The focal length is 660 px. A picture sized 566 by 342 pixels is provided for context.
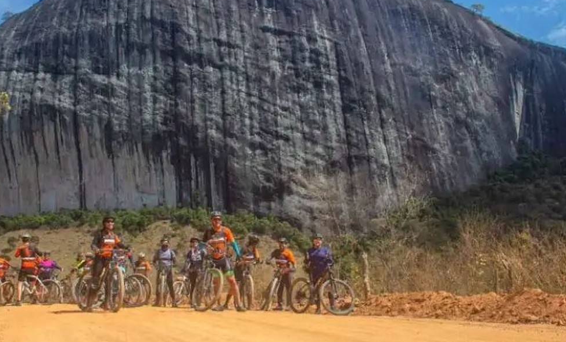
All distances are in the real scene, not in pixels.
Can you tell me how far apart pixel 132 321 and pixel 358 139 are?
47088 millimetres

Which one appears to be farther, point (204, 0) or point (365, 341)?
point (204, 0)

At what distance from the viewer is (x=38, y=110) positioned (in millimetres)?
54693

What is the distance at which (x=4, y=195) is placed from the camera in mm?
54279

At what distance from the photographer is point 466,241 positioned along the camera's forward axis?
22.9 m

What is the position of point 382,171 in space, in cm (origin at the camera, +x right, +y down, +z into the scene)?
(839, 0, 5595)

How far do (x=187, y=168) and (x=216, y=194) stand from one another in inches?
127

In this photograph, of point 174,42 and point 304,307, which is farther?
point 174,42

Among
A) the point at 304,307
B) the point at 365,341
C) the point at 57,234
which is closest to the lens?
the point at 365,341

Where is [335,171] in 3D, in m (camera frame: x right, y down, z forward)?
(4.30, 0.00, 54.98)

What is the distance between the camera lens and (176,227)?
49.2 metres

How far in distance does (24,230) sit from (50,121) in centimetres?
990

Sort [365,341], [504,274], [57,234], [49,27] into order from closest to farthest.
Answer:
[365,341] < [504,274] < [57,234] < [49,27]

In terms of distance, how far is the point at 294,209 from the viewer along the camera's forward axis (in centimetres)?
5297

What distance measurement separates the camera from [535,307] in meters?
11.1

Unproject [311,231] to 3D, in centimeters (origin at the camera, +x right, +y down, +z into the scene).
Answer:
(220, 473, 5208)

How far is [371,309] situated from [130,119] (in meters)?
43.6

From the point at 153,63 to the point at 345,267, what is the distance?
111 ft

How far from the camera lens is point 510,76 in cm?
6677

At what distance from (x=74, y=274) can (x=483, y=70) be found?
5282 cm

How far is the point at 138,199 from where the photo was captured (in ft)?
175

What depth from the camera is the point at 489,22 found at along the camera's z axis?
7230 cm
